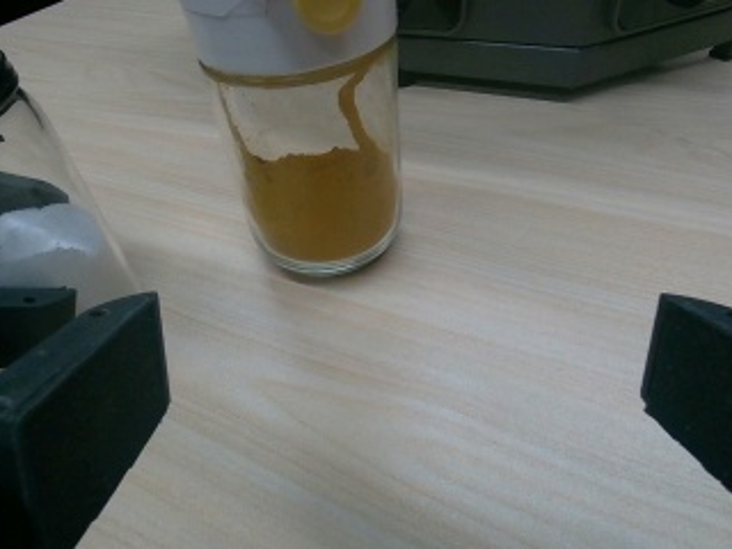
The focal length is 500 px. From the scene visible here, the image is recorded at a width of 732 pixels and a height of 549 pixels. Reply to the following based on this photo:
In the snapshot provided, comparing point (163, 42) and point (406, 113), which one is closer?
point (406, 113)

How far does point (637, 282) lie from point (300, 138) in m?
0.124

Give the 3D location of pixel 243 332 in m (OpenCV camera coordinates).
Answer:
(-0.041, 0.020, 0.168)

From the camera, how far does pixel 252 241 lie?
0.664 feet

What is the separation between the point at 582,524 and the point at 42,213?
0.157m

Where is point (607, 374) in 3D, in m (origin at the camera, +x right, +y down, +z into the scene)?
(0.071, 0.029, 0.147)

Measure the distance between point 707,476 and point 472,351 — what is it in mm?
67

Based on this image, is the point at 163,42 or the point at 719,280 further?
the point at 163,42

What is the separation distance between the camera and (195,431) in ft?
0.466

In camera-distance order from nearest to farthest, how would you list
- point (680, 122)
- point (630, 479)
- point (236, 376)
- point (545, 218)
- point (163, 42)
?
1. point (630, 479)
2. point (236, 376)
3. point (545, 218)
4. point (680, 122)
5. point (163, 42)

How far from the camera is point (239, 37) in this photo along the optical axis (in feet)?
0.384

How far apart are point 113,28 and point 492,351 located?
0.450 m

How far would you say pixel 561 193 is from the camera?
0.697 feet

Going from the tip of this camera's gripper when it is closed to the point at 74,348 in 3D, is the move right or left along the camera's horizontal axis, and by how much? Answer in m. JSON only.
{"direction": "left", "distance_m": 0.047}

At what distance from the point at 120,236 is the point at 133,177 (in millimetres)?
48

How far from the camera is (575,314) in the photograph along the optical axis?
0.164 meters

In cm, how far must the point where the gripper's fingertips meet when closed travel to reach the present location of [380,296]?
6.4

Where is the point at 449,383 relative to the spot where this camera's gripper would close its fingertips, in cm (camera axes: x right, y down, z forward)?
(1.8, 2.6, 3.6)

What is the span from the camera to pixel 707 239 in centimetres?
18.7

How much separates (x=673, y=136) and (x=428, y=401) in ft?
0.626

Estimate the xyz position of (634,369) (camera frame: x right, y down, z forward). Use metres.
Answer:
(0.080, 0.028, 0.148)

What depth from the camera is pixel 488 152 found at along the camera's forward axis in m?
0.240

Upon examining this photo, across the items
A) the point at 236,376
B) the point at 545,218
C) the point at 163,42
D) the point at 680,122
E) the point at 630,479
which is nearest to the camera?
the point at 630,479

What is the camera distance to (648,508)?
0.119 meters

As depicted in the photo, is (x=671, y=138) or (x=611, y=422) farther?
(x=671, y=138)

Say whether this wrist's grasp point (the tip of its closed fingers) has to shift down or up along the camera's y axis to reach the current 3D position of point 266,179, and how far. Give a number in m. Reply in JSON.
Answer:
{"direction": "up", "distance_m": 0.035}

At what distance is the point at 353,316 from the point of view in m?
0.170
